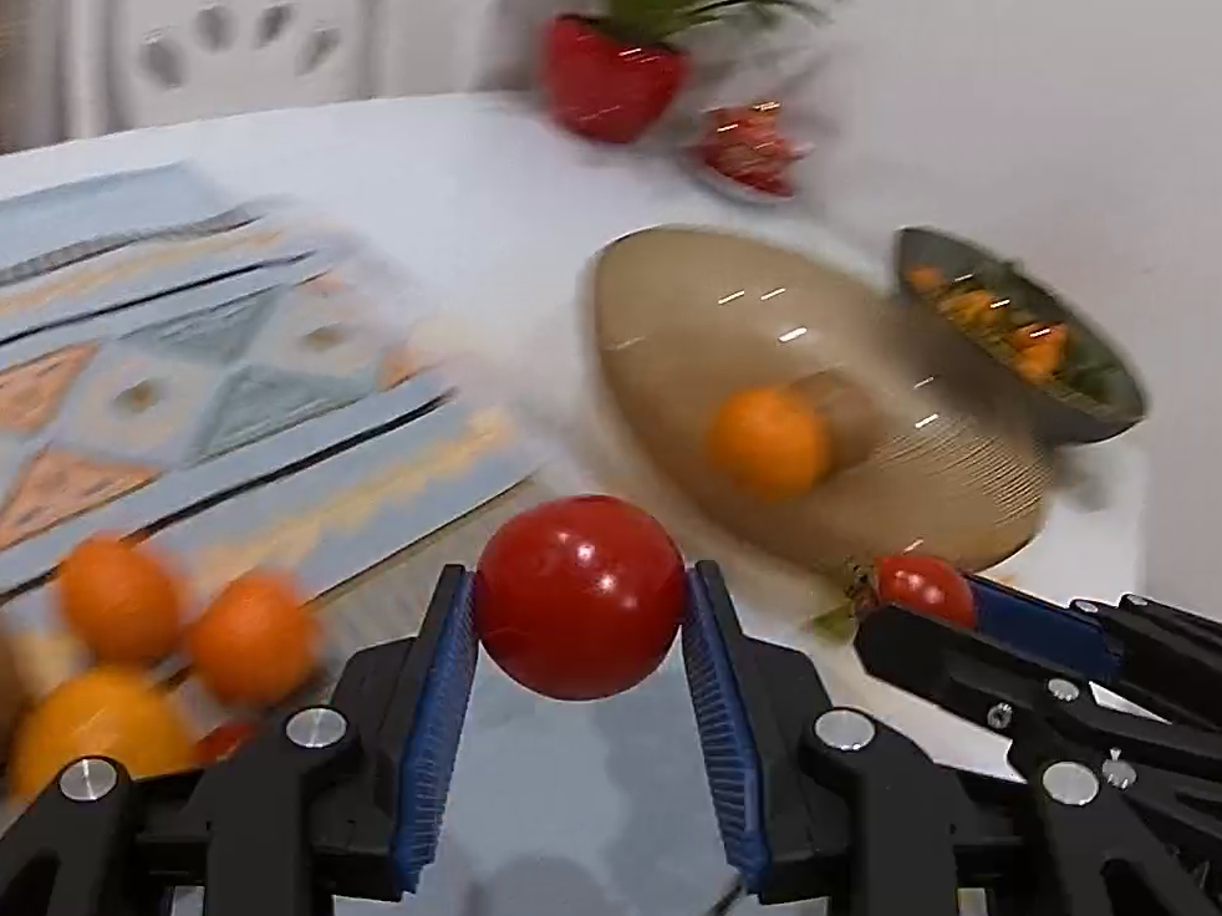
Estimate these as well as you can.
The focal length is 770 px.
**How long would a straight line from the red plant pot at (606,90) to the red tomato at (578,596) be?**
689 millimeters

**Give your best guess for how wide the red tomato at (578,596) is.**
33 millimeters

**Nearer to camera: the red plant pot at (606,90), or the orange at (122,601)?**
the orange

